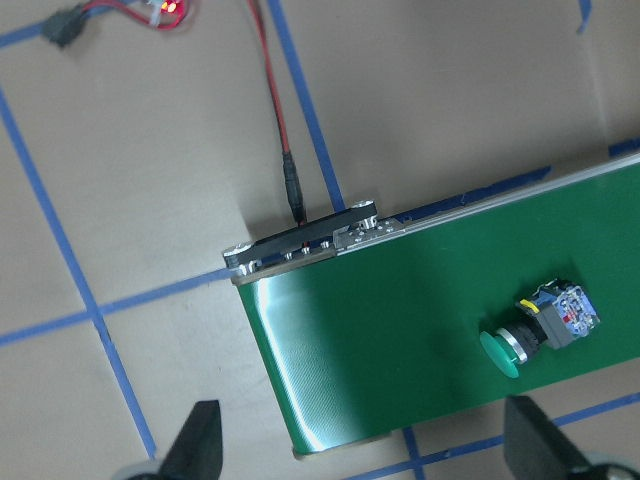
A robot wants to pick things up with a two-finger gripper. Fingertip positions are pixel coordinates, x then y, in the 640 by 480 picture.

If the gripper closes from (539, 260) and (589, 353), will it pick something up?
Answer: Yes

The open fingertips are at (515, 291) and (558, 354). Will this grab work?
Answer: Yes

